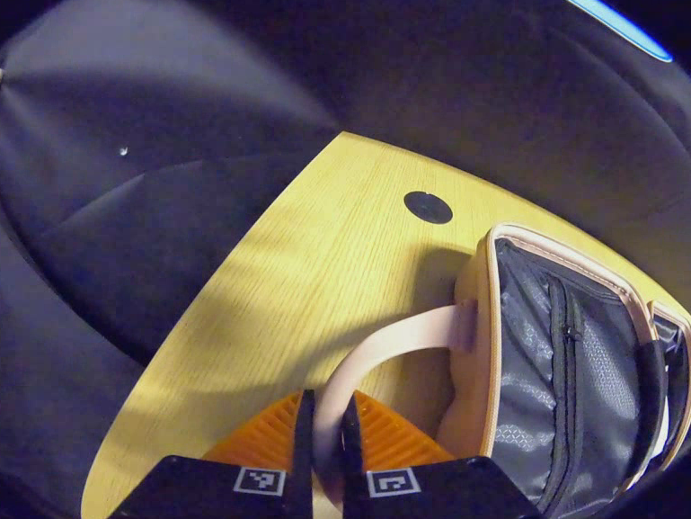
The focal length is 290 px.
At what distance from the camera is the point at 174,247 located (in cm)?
31.9

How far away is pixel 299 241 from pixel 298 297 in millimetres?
58

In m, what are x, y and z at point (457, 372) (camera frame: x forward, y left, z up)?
(0.149, -0.066, -0.074)

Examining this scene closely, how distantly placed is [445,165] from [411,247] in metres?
0.201

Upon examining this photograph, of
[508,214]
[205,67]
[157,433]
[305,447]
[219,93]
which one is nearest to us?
[305,447]

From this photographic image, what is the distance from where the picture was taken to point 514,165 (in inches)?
12.59

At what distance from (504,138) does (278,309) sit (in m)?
0.329

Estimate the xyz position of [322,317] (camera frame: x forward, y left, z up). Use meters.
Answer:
(0.189, 0.015, -0.043)

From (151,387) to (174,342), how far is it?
0.121ft

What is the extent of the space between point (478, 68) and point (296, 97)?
22.2cm

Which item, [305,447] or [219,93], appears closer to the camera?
[305,447]

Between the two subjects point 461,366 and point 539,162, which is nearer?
point 461,366

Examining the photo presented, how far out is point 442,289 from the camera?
0.749 feet

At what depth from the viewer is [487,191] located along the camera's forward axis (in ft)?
1.164

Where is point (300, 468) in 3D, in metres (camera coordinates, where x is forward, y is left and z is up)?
(0.070, 0.014, -0.076)

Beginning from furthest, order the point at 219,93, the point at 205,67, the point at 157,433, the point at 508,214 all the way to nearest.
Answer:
the point at 508,214
the point at 219,93
the point at 205,67
the point at 157,433

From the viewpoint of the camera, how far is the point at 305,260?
0.218 meters

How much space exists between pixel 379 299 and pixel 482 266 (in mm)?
78

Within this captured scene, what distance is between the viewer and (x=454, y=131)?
1.021ft

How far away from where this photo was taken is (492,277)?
0.494 ft

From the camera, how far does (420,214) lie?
0.287 m

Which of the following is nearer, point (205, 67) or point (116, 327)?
point (205, 67)

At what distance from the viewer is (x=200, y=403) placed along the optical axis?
0.130 m
